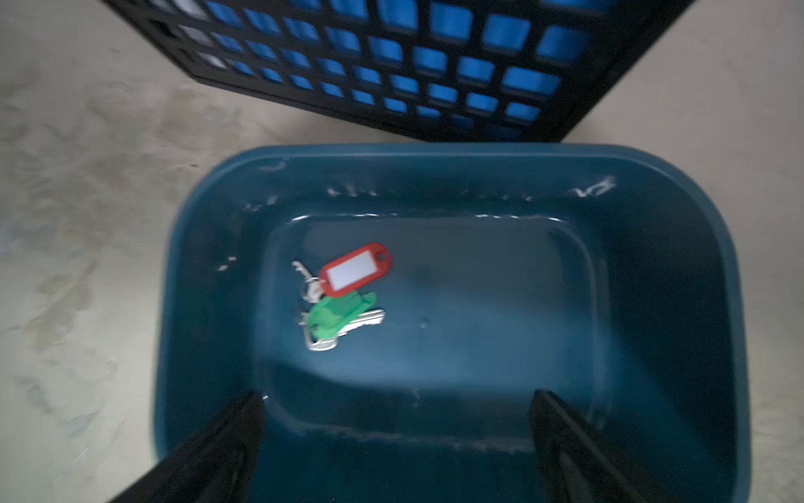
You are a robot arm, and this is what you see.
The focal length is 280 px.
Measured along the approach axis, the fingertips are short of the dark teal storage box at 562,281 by 9.0 cm.
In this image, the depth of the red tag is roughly 18.6 cm.
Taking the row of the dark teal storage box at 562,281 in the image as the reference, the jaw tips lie below it.
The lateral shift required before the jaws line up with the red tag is 2.8 cm left.
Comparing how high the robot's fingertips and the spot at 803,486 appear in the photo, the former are higher.
